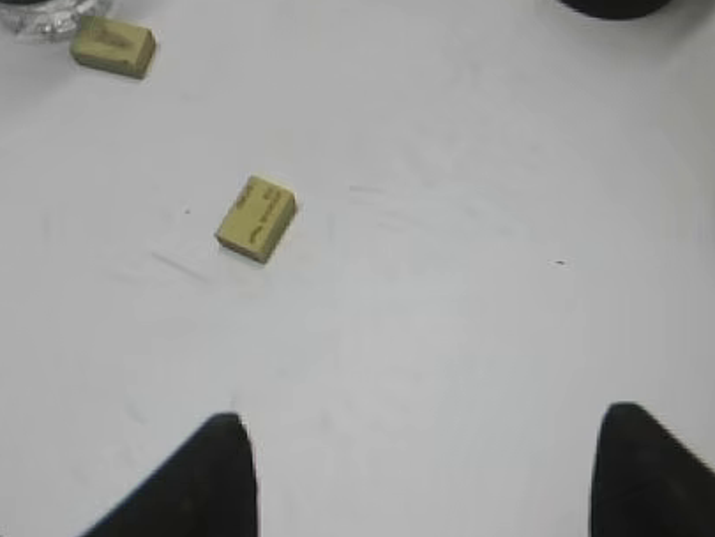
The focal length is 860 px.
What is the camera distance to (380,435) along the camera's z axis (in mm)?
342

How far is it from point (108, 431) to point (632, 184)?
0.801 ft

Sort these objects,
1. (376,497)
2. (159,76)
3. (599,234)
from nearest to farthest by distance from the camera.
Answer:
(376,497) → (599,234) → (159,76)

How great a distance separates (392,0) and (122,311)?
0.195 metres

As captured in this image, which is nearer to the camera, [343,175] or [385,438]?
[385,438]

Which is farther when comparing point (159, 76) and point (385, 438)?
point (159, 76)

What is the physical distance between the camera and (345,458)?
340mm

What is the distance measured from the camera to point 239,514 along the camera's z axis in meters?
0.108

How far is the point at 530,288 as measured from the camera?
362 millimetres

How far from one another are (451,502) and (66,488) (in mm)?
148

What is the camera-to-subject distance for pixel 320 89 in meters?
0.408

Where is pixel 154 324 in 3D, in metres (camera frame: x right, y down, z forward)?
(-0.083, 0.023, 0.367)

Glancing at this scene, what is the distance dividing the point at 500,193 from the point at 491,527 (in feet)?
0.473

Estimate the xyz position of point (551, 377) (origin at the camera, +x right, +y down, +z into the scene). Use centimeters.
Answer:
(7.9, 4.4, 34.7)

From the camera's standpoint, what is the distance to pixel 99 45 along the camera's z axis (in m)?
0.408

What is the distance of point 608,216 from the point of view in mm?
374

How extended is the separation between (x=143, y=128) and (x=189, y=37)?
2.04 inches

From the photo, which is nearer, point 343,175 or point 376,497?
point 376,497

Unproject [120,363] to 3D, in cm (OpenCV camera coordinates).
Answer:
(-9.5, 3.8, 36.1)

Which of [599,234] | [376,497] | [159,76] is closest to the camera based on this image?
[376,497]

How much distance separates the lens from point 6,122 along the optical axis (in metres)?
0.409

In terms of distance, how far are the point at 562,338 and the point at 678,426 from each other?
0.190ft

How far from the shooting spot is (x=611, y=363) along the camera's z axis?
0.347 metres
